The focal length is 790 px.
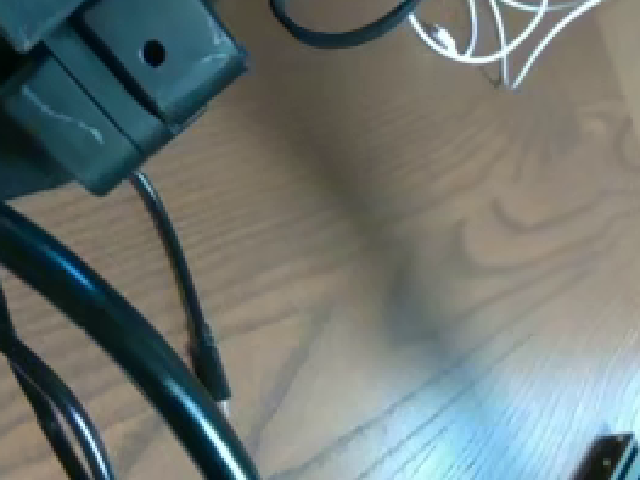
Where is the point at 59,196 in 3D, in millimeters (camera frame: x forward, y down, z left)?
(283, -16, 94)

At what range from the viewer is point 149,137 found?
3.96 inches

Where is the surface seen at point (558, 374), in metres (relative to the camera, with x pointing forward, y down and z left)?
(0.582, 0.099, -0.174)

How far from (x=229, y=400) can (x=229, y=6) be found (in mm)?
194

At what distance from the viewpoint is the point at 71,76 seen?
96mm

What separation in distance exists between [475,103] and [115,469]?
41.4 cm

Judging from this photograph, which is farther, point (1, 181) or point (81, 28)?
point (1, 181)

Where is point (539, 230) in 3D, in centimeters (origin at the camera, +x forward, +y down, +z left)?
(62.3, -0.7, -16.9)

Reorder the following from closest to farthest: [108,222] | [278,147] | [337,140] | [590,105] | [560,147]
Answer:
1. [108,222]
2. [278,147]
3. [337,140]
4. [560,147]
5. [590,105]

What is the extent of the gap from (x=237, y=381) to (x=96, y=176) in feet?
0.77

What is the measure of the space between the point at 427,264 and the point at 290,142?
0.12 m

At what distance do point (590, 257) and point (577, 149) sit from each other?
106 mm

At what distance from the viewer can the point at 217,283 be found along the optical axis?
333mm

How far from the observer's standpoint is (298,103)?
41.6 centimetres

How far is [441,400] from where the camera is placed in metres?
0.45

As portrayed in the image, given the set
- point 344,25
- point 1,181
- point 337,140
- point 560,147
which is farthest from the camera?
point 560,147

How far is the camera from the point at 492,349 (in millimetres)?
513

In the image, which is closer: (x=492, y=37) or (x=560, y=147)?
(x=492, y=37)

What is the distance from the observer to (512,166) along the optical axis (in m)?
0.62

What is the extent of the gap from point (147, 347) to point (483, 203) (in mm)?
494

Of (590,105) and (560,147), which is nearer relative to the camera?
(560,147)

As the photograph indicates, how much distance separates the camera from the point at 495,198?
57.7cm

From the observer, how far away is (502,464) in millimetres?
482
